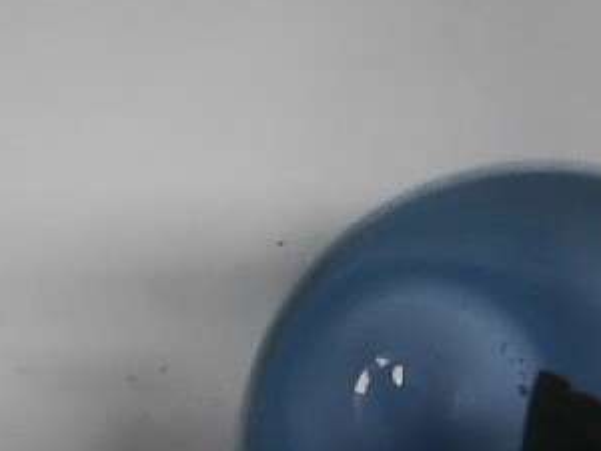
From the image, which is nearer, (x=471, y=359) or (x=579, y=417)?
(x=579, y=417)

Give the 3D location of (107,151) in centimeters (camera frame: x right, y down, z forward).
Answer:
(-4.0, -1.5, 19.9)

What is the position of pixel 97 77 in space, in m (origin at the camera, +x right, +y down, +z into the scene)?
(-0.042, -0.031, 0.200)

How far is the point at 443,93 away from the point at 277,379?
0.223 feet

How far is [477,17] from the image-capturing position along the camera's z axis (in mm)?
209

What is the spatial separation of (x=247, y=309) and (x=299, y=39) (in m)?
0.06

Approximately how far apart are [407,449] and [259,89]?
7.9cm

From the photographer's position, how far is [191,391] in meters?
0.20

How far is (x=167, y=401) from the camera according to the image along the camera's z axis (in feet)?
0.65

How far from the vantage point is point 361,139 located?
205 millimetres

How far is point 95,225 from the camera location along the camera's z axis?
19.8 centimetres

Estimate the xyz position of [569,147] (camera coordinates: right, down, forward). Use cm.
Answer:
(5.5, -1.6, 20.8)

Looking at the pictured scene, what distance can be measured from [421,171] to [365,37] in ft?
0.10

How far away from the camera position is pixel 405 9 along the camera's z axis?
208mm

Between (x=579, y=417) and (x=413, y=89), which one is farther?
(x=413, y=89)

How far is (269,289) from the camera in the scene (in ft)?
0.66

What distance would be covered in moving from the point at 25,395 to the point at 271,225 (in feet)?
0.20

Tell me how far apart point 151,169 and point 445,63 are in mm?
65

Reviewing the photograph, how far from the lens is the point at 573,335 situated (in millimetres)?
188

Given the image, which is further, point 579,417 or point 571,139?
point 571,139

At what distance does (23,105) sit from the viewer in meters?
0.20
